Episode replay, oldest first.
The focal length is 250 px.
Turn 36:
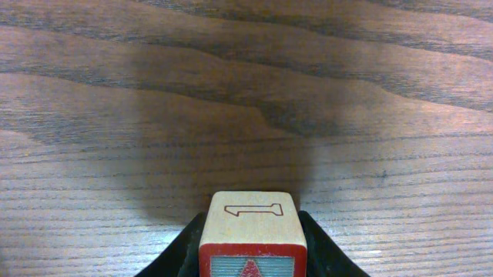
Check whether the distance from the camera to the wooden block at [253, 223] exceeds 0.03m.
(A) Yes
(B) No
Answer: (A) Yes
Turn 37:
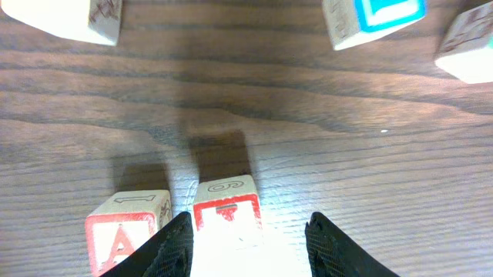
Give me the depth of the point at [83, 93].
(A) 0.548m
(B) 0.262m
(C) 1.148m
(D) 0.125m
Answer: (D) 0.125m
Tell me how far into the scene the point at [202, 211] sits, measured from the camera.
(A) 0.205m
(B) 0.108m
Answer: (B) 0.108m
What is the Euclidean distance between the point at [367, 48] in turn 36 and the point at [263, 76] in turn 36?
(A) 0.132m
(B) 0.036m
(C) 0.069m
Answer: (B) 0.036m
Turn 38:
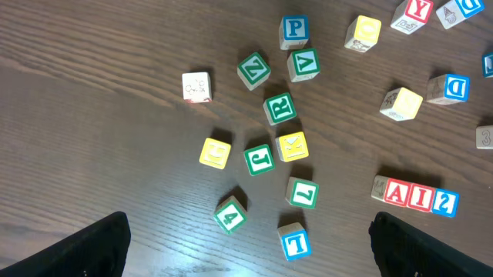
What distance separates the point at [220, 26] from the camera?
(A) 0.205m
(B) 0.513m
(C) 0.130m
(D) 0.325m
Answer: (D) 0.325m
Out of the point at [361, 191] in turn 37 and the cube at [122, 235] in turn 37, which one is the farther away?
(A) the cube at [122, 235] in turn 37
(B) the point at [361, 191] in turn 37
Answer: (B) the point at [361, 191] in turn 37
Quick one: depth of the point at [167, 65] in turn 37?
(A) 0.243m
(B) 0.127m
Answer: (B) 0.127m
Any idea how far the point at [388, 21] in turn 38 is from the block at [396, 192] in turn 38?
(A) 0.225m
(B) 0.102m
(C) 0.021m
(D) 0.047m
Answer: (A) 0.225m
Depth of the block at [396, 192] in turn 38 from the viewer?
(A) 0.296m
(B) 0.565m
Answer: (A) 0.296m
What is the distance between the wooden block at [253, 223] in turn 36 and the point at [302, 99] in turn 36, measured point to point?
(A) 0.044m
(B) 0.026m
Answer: (A) 0.044m
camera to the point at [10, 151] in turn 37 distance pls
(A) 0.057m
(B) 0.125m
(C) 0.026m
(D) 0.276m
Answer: (B) 0.125m
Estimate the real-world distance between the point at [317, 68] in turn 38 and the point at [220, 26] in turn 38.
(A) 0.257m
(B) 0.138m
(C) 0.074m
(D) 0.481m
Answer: (B) 0.138m
